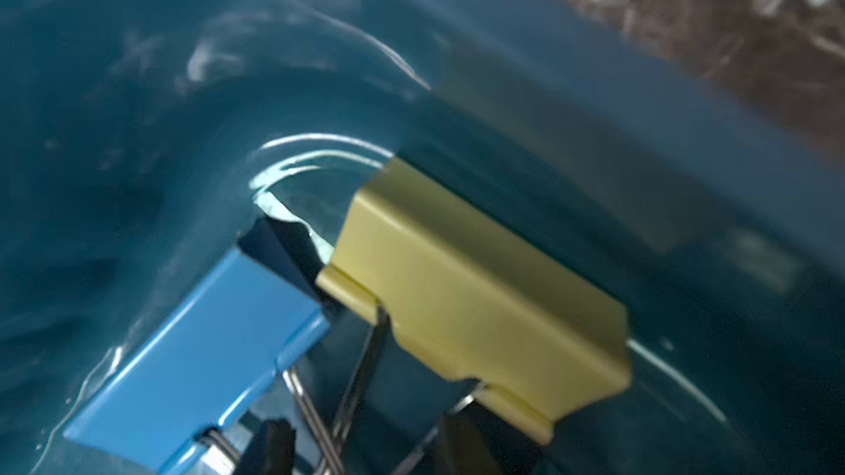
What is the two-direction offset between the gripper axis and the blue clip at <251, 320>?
21 millimeters left, 21 millimeters up.

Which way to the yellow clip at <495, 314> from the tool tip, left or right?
Right.

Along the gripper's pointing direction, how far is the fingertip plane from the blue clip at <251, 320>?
About 10 millimeters.

